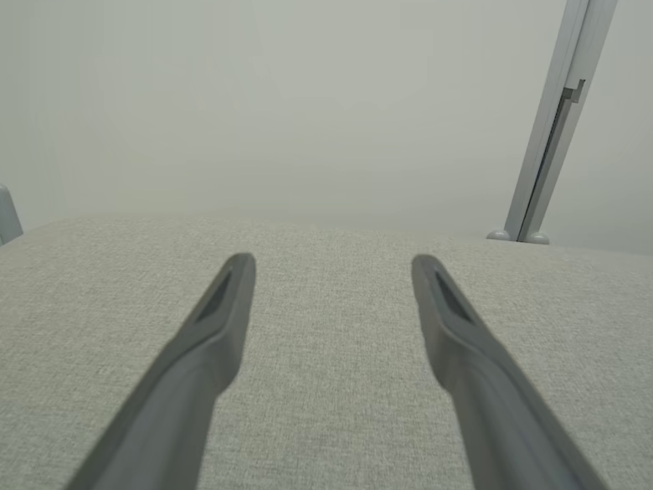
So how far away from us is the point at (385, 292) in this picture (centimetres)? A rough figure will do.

33

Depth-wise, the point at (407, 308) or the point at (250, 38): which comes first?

point at (407, 308)

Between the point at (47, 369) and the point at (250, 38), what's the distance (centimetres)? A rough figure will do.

55

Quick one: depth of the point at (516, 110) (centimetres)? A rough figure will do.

62

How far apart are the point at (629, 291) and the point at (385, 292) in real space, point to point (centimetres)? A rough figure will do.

22

